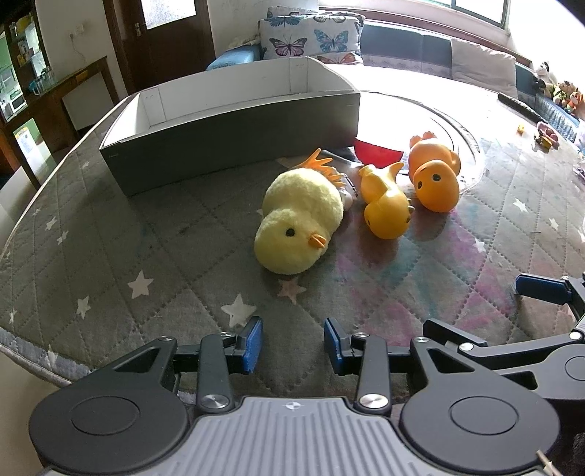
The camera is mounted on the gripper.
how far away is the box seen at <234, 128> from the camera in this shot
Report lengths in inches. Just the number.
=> 9.3
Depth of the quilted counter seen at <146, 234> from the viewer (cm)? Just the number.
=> 22.9
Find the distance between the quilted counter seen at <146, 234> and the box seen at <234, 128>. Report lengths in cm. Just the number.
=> 13.1
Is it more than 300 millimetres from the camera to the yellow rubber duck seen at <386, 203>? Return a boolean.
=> False
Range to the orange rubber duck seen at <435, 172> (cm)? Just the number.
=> 19.9
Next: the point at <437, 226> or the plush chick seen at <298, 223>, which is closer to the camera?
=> plush chick seen at <298, 223>
